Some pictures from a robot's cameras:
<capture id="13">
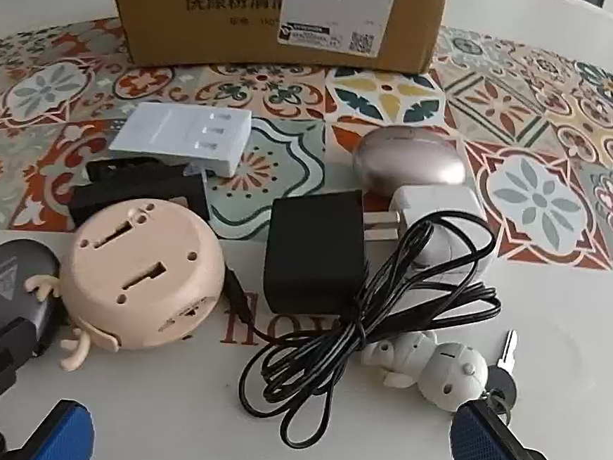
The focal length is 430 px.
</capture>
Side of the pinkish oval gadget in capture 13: left.
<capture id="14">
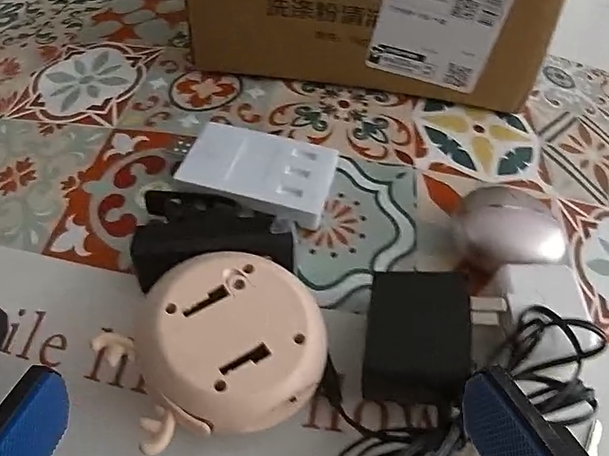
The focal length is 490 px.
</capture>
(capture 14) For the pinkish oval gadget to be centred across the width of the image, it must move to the left.
